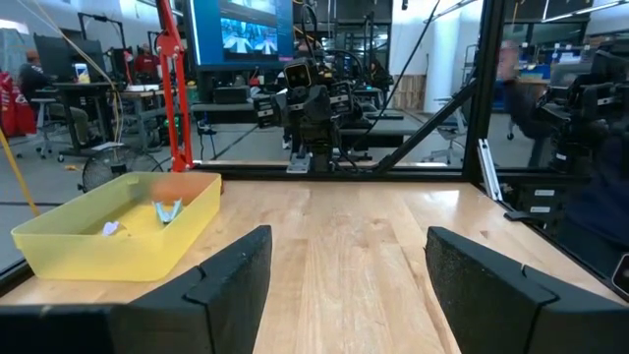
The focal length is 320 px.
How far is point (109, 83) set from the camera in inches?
141.33

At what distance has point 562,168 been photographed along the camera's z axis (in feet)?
2.48

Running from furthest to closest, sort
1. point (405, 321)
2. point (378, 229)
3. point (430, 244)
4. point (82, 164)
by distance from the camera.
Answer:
1. point (82, 164)
2. point (378, 229)
3. point (405, 321)
4. point (430, 244)

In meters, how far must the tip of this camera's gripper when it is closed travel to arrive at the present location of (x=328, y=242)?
0.38

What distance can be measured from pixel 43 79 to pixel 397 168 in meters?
4.39

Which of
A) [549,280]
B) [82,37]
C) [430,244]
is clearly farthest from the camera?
[82,37]

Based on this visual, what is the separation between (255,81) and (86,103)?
3514 millimetres

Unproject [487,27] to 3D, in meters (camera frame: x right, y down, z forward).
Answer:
(0.353, -0.316, 0.650)

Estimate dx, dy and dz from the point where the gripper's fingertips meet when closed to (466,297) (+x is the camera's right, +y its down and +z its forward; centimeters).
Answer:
(2.9, 1.1, -2.8)

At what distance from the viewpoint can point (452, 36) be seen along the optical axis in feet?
13.62

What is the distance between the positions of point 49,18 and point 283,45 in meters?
3.86

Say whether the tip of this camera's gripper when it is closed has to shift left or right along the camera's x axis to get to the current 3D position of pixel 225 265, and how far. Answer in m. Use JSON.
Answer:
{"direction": "left", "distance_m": 0.032}

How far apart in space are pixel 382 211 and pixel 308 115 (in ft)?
0.73

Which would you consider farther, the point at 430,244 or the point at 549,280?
the point at 430,244

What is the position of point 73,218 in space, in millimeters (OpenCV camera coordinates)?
(-358, 57, 463)

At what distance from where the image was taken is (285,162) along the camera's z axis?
0.87m

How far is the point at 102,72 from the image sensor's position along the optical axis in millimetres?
3573

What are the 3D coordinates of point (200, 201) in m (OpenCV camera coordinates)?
(-0.183, 0.032, 0.497)

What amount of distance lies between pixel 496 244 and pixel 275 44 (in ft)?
4.04

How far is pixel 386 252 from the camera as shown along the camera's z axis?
0.46 meters

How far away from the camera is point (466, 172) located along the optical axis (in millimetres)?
748

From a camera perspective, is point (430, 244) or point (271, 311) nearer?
point (430, 244)

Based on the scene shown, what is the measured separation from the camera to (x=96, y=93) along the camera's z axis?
12.011ft

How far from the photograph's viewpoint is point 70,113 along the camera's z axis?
11.609 feet

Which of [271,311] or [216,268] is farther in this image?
[271,311]

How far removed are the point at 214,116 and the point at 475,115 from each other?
812 mm

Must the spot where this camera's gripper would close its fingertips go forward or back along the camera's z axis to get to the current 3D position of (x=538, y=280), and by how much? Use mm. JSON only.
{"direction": "back", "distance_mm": 42}
